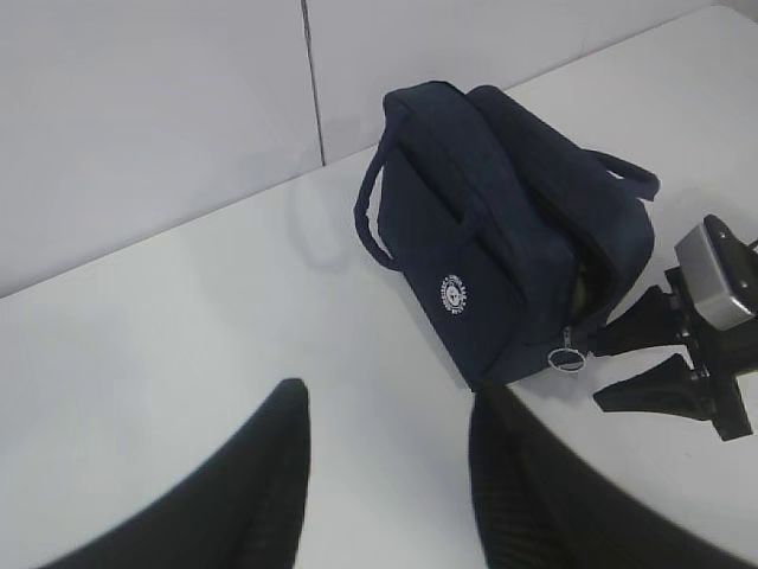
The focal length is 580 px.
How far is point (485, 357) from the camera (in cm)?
46.6
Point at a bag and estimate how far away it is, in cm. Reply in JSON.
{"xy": [516, 240], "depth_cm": 39.1}
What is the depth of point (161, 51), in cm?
46.1
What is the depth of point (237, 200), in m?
0.64
